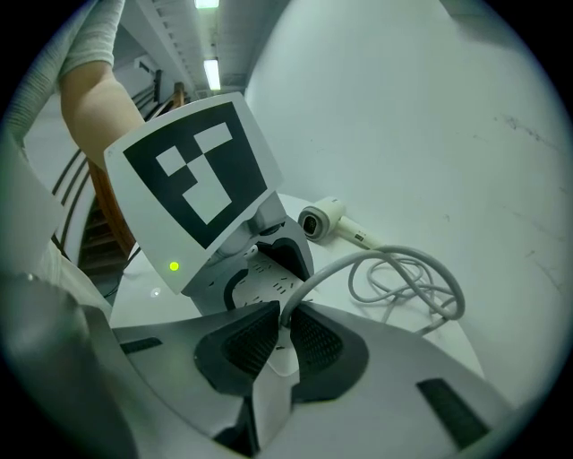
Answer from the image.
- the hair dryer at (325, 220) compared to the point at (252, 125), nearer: the point at (252, 125)
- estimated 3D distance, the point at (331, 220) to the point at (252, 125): 22.2 centimetres
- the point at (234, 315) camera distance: 6.1 centimetres
